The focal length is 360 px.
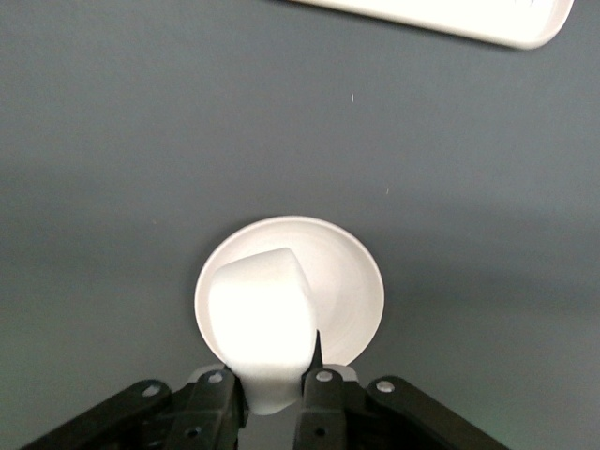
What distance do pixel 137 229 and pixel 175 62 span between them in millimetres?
167

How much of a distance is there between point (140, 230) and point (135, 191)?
0.132 feet

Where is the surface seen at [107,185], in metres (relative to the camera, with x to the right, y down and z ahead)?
(-0.192, -0.043, 0.355)

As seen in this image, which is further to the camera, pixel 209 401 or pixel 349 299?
pixel 349 299

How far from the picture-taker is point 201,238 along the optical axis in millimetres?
379

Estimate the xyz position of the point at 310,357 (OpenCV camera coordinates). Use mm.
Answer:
(3, 45, 128)

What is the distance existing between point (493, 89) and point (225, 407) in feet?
1.22

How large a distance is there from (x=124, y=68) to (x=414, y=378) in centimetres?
46.6

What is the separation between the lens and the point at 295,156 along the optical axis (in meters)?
0.36

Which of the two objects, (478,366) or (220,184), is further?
(478,366)

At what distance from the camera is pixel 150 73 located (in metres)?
0.33

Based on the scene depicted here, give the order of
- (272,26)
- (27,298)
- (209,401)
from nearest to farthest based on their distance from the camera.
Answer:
(209,401) < (272,26) < (27,298)

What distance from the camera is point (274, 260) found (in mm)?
138

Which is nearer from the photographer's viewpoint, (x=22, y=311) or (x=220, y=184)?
(x=220, y=184)

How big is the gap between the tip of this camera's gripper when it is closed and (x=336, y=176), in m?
0.24

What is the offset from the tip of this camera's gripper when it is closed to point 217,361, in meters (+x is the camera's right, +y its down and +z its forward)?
(-0.091, 0.094, 0.263)

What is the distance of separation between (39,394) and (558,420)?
0.67 metres

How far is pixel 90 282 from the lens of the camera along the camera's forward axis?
38.6 centimetres

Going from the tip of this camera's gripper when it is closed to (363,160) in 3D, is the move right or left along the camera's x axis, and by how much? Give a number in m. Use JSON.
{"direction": "right", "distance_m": 0.071}

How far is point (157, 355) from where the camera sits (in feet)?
1.38

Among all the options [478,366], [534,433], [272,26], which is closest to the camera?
[272,26]

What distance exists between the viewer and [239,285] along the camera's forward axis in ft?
0.42

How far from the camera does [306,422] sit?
0.09 m

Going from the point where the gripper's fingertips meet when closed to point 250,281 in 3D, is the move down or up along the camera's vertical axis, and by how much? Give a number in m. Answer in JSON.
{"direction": "up", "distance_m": 0.044}

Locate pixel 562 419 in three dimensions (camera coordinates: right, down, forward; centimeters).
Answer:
(35.4, 26.0, 49.2)

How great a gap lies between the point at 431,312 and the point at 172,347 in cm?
30.4

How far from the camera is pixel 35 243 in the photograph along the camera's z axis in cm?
36.8
